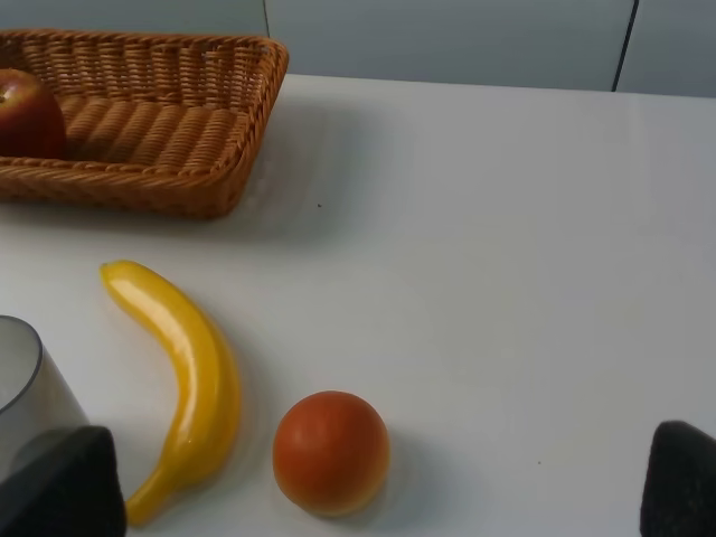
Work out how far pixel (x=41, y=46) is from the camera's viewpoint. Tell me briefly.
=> About 24.2 in.
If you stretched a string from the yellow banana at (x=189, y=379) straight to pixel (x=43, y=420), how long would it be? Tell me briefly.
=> Somewhere around 3.2 in.
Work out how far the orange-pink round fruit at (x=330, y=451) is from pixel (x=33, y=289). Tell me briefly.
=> Best guess: 11.2 in.
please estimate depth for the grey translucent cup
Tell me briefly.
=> I'd say 12.6 in.
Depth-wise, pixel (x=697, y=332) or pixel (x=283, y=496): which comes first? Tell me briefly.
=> It looks like pixel (x=283, y=496) is nearer.
